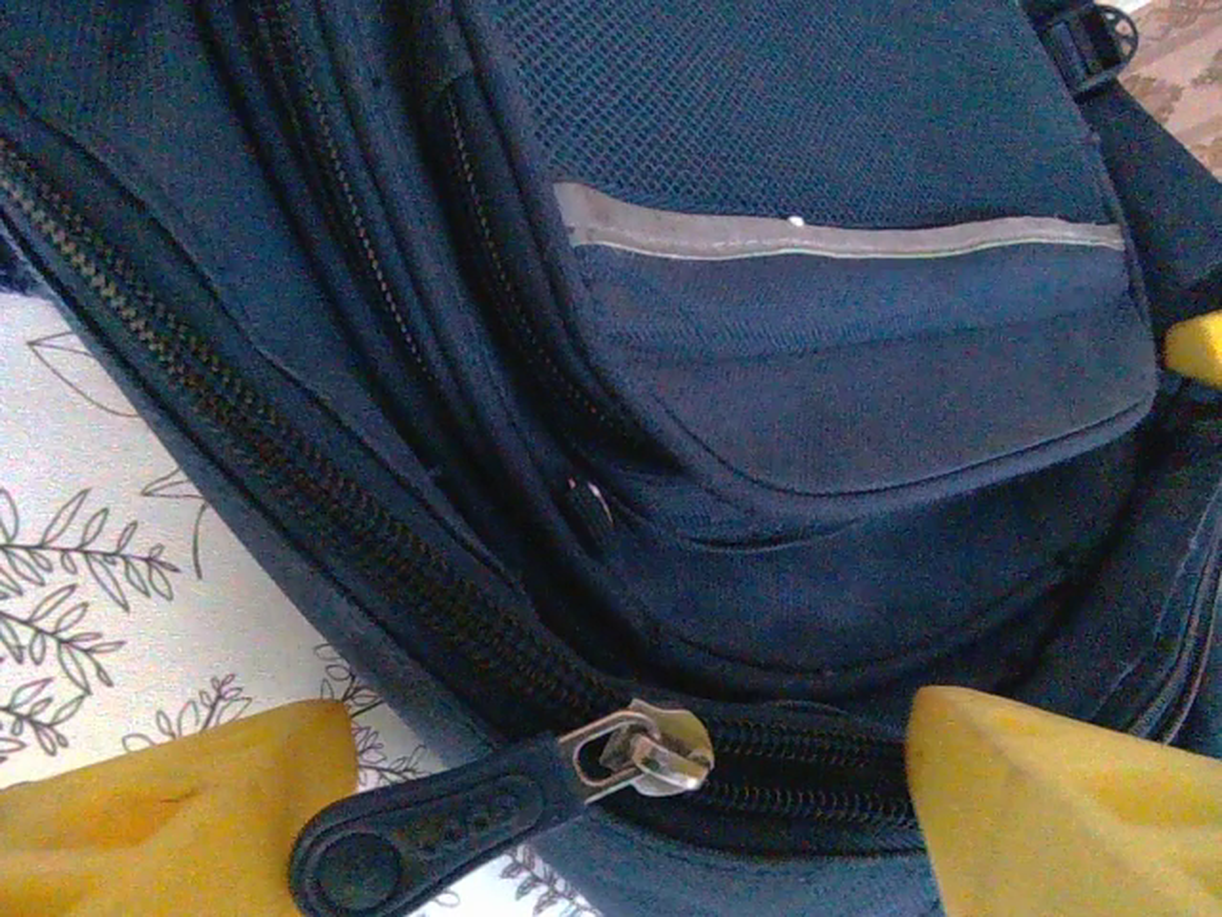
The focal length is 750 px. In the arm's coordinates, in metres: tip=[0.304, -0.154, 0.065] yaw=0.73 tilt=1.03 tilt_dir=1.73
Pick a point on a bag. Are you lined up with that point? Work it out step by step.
Bag: pixel (663, 373)
Spot straight below the gripper: (631, 731)
Offset right in the picture ≈ -0.002 m
Offset up in the picture ≈ 0.046 m
Picture right, in the arm's axes = (cos(yaw), sin(yaw)) = (cos(0.73), sin(0.73)) = (0.745, 0.667)
Picture up, in the arm's axes = (-sin(yaw), cos(yaw)) = (-0.667, 0.745)
Move = offset right * picture right + offset up * picture up = -0.002 * (0.745, 0.667) + 0.046 * (-0.667, 0.745) = (-0.032, 0.033) m
Target = tip + move = (0.304, -0.154) + (-0.032, 0.033) = (0.272, -0.121) m
Distance to move = sqrt((-0.032)^2 + 0.033^2) = 0.046 m
Lined up (within 0.02 m)? 0.046 >= 0.02, so no
